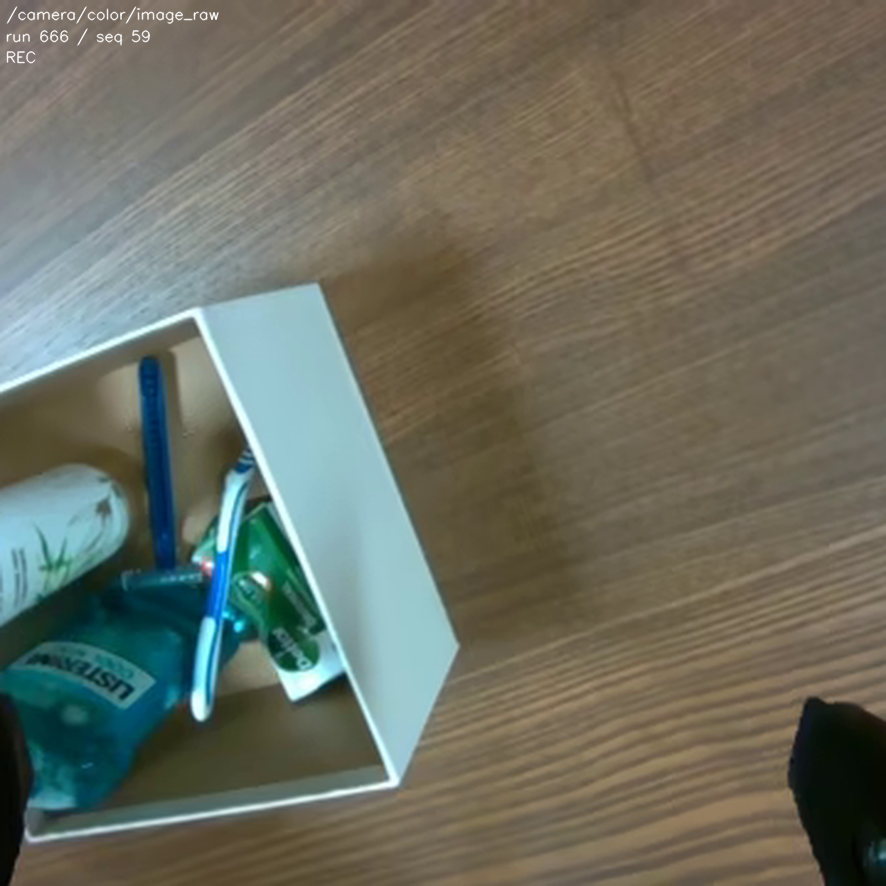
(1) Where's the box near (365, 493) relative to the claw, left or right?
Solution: left
